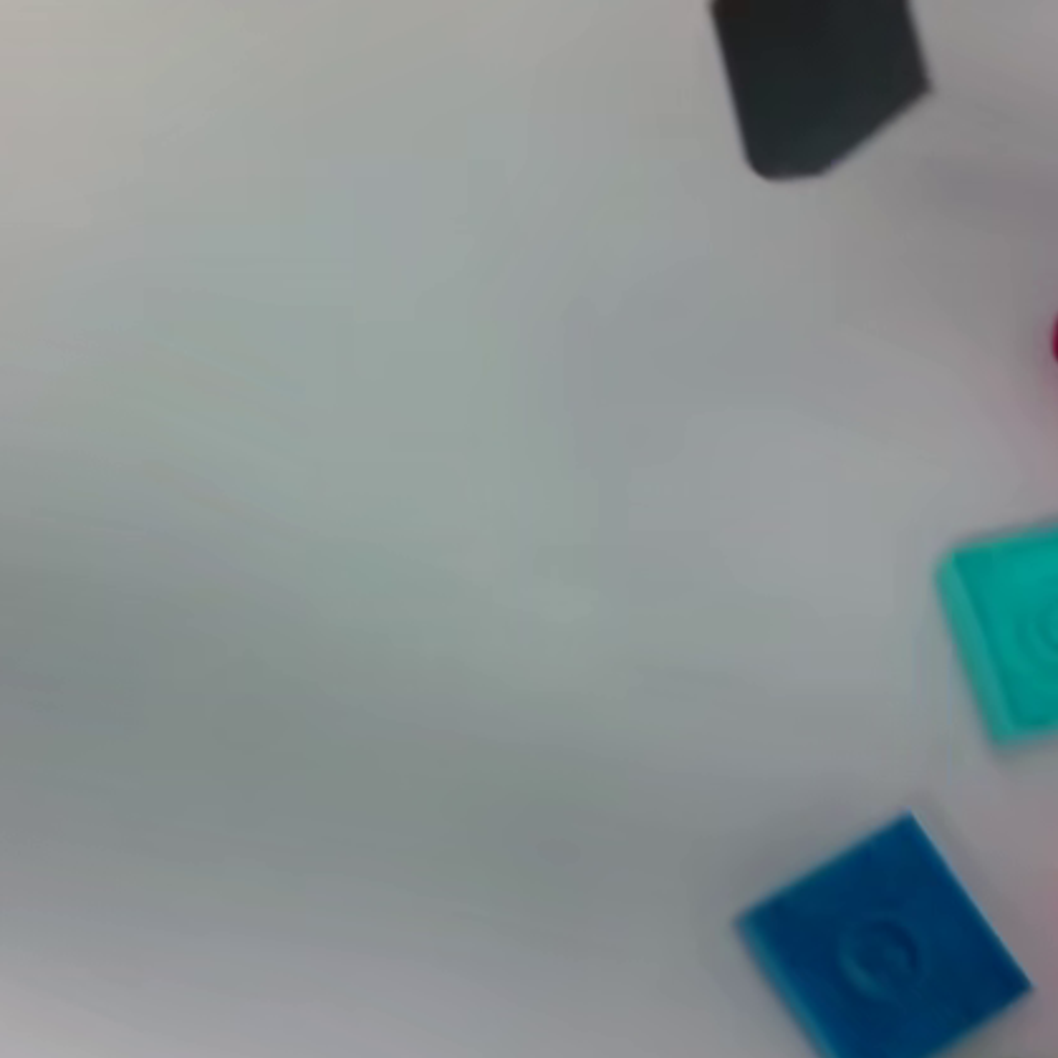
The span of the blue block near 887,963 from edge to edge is 33 millimeters.
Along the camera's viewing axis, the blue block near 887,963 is 236 millimeters out.
